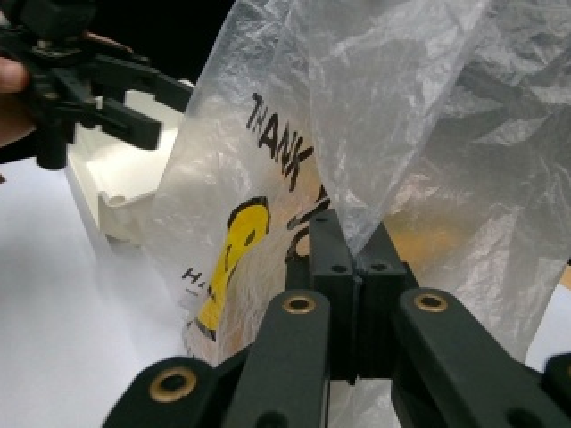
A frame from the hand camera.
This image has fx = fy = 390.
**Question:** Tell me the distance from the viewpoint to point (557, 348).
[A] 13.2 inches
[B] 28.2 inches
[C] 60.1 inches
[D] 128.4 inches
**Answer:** [A] 13.2 inches

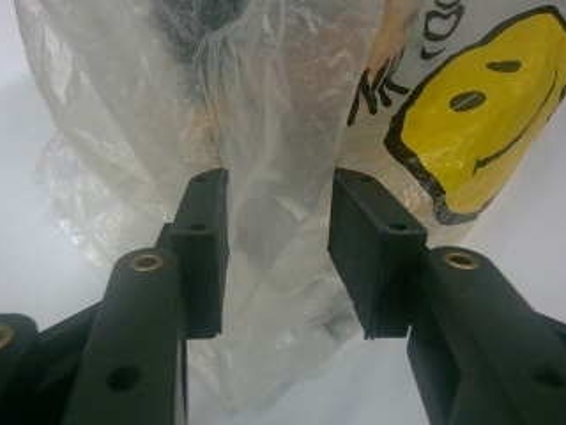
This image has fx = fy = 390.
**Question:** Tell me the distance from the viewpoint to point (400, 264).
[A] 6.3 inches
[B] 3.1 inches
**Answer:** [B] 3.1 inches

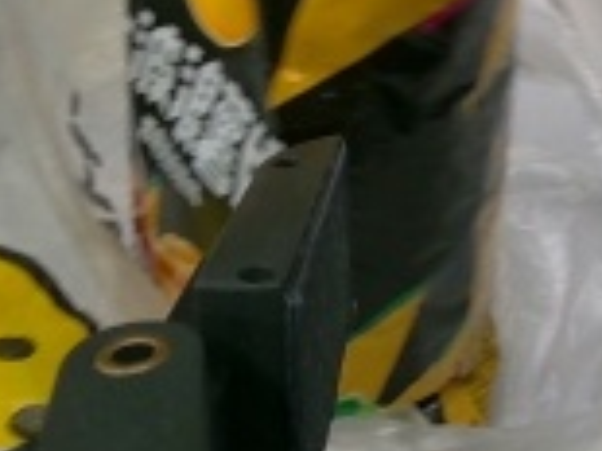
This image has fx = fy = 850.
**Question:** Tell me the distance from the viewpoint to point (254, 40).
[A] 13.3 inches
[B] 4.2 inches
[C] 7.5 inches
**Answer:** [C] 7.5 inches

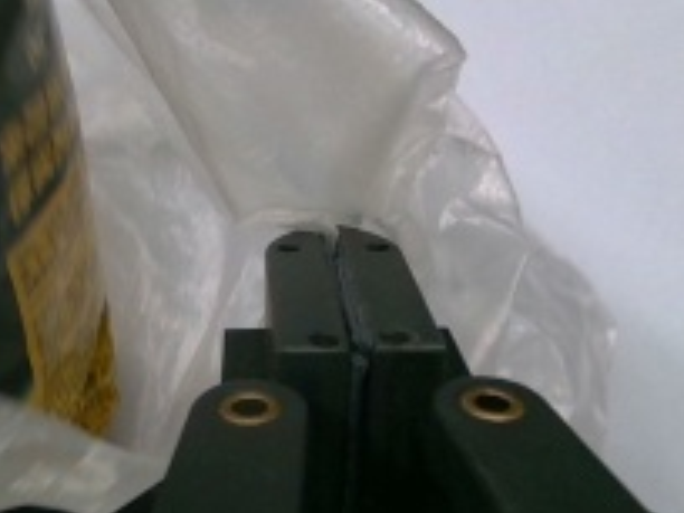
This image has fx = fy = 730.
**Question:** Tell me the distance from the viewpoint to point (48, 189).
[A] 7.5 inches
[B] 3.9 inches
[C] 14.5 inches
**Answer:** [B] 3.9 inches

